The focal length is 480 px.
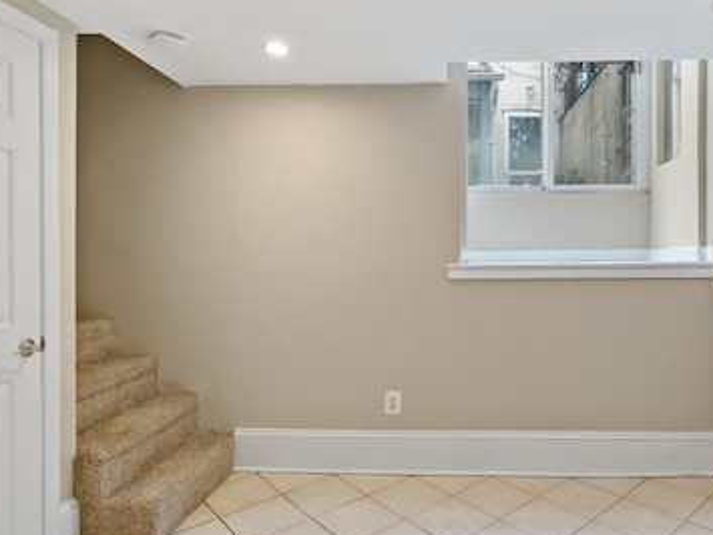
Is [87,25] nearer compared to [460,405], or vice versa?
[87,25]

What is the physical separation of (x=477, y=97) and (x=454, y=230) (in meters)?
1.36

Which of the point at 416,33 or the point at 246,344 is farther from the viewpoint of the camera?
the point at 246,344

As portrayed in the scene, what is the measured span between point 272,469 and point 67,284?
4.72 feet

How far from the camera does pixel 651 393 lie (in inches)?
96.7

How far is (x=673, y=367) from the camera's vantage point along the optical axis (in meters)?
2.43

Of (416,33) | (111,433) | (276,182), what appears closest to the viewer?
(416,33)

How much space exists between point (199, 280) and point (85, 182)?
0.85 meters

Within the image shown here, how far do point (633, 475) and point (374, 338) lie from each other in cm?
158

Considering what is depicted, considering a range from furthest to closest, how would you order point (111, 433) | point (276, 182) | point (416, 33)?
point (276, 182) > point (111, 433) > point (416, 33)

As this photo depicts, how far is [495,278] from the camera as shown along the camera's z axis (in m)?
2.58

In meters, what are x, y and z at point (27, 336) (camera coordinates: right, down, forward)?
(-1.15, 0.24, 1.93)

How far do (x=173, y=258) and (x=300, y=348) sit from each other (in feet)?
2.87

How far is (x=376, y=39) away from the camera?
2.07 m

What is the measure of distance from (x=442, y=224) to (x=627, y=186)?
1.60m

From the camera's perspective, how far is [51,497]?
6.69ft

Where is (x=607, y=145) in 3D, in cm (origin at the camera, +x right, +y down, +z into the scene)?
(187, -90, 330)

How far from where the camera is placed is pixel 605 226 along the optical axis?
324 centimetres

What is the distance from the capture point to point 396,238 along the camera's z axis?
2.68m

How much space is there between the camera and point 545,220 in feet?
10.8

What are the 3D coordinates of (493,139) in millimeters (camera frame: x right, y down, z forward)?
(1033, -947, 3414)

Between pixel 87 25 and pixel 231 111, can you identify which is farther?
pixel 231 111

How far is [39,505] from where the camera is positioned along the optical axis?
6.56 feet
